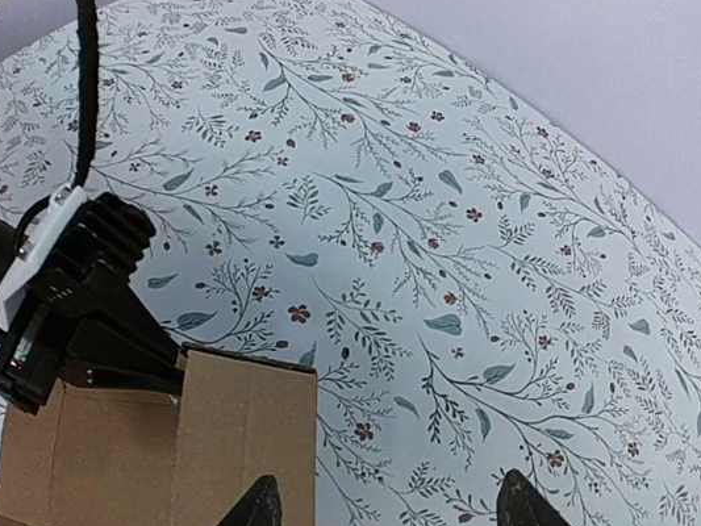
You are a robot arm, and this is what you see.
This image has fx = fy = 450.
Measured along the approach axis, the fingertips are short of the box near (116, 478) by 8 cm.
As shown by the wrist cam, the gripper reaches the box in aim by moving down.
Relative to the end effector, the box falls on the left.
